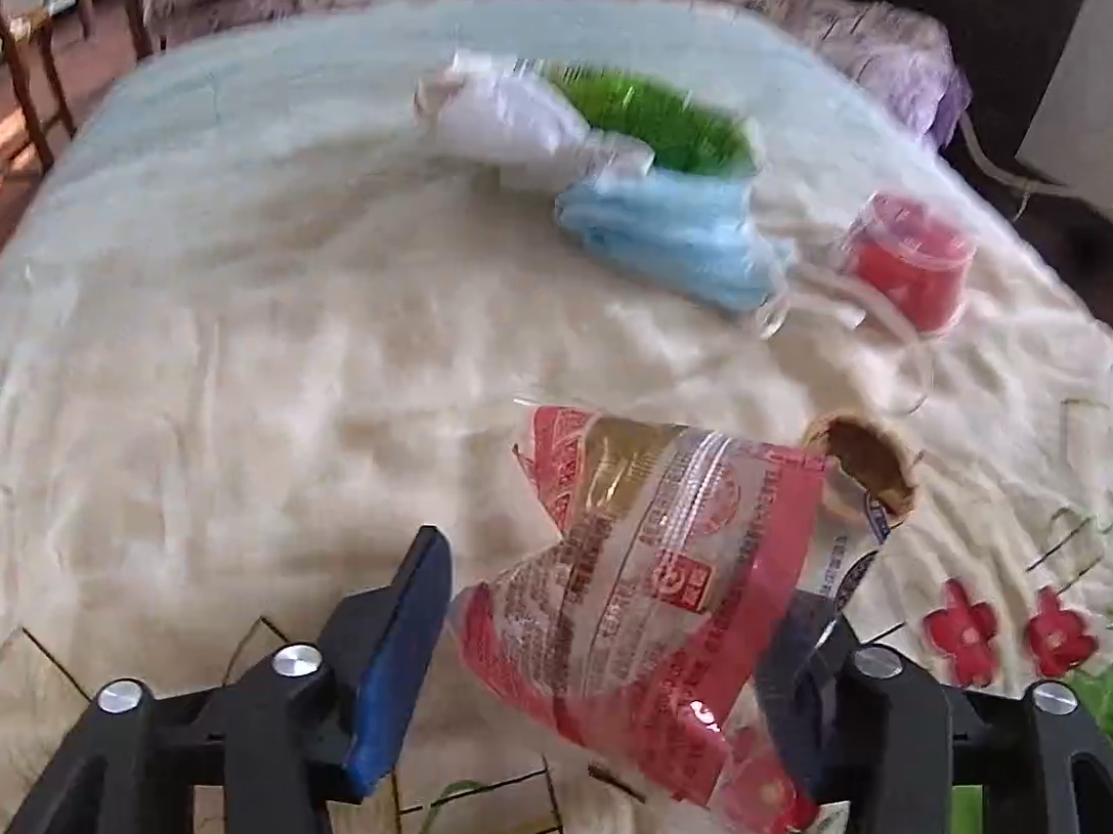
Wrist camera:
### In top-left-origin pixel coordinates, is the y of the blue face mask minus the y of the red checked snack wrapper negative or positive?
negative

### If a fog effect that thickens with distance were added to this image, which of the blue face mask or the red checked snack wrapper would stay more clearly visible?
the red checked snack wrapper

### In a depth map where nearer surfaces are rendered brighter, which of the blue face mask or the red checked snack wrapper would appear darker?
the blue face mask

